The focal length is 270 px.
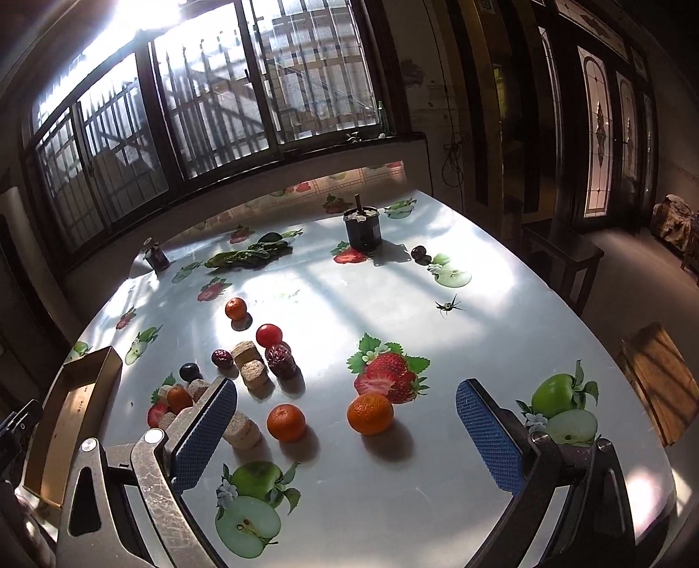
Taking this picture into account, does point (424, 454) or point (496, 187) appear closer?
point (424, 454)

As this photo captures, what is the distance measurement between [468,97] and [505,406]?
1.45 m

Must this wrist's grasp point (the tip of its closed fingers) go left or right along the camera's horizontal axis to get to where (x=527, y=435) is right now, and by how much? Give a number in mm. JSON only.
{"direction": "right", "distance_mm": 55}

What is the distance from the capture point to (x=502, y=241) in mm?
1208

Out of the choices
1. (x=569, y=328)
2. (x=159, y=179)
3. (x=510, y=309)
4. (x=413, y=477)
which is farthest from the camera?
(x=159, y=179)

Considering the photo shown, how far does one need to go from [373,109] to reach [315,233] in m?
1.11

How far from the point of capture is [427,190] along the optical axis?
4.461 ft

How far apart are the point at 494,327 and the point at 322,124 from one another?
1.39 meters

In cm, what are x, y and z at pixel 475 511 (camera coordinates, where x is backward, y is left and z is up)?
(-12.8, -9.2, -14.8)

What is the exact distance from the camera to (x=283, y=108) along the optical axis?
1.12m

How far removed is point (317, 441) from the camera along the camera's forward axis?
0.678 feet

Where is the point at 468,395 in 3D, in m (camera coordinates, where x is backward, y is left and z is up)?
(-0.096, -0.050, -0.038)

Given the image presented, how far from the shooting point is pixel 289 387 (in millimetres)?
258

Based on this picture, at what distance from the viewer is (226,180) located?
1183mm

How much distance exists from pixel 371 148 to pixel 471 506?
55.00 inches

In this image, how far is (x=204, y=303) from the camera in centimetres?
43.1

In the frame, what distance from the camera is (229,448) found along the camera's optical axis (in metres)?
0.21

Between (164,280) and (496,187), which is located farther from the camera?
(496,187)

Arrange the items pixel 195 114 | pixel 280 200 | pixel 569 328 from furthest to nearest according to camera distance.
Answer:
1. pixel 195 114
2. pixel 280 200
3. pixel 569 328

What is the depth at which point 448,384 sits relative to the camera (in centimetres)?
22.3

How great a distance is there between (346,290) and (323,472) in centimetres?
24.3

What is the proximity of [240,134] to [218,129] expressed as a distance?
136mm

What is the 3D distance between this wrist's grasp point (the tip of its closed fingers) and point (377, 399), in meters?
0.08

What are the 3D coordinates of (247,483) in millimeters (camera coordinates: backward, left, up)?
(-181, 84, -155)

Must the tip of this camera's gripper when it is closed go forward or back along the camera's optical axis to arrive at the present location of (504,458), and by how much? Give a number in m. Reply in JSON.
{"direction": "back", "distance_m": 0.066}

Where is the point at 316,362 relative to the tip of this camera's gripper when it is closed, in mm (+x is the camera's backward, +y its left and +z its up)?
(-149, 31, -28)
